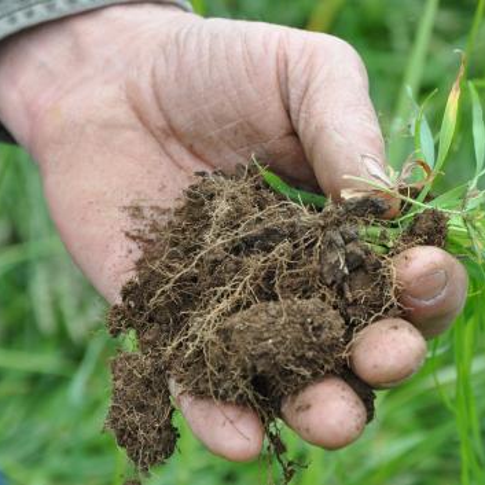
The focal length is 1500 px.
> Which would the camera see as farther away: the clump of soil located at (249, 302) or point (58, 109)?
Point (58, 109).
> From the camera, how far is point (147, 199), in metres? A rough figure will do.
0.57 m.
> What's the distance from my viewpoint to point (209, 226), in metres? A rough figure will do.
0.53 m.
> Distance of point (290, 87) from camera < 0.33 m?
No.
